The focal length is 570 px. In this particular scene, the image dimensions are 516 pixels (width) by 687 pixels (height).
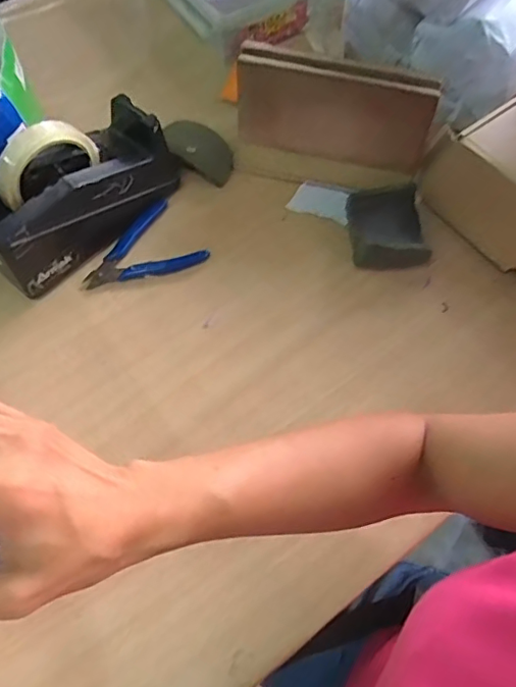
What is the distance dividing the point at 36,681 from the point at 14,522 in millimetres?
277

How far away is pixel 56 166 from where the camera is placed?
1.788ft

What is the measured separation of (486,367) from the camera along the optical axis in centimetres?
57.0

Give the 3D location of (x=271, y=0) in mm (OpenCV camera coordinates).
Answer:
(21, -527, 891)

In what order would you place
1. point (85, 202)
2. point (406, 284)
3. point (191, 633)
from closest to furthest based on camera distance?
point (191, 633) → point (85, 202) → point (406, 284)

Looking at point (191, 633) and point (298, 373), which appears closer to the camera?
point (191, 633)

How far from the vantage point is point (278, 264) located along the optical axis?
0.617 m

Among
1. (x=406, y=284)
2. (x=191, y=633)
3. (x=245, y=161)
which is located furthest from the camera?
(x=245, y=161)

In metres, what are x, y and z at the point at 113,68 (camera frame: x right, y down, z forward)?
(-0.193, -0.368, 0.772)

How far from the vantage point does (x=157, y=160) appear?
2.011 feet

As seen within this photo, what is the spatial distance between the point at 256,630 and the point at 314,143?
1.699ft

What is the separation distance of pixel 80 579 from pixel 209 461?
0.099 m

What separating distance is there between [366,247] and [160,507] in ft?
1.260

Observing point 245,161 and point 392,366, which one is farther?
point 245,161

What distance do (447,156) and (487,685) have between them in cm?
54.0

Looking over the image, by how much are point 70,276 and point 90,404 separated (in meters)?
0.150

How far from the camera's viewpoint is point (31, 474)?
245 millimetres

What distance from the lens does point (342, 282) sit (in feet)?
2.027

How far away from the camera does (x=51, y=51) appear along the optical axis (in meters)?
0.806

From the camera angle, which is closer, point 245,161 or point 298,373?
point 298,373

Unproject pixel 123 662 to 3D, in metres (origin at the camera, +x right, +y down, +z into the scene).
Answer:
(-0.104, 0.247, 0.437)

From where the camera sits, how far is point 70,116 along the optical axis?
854 millimetres

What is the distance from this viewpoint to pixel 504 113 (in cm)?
64.9
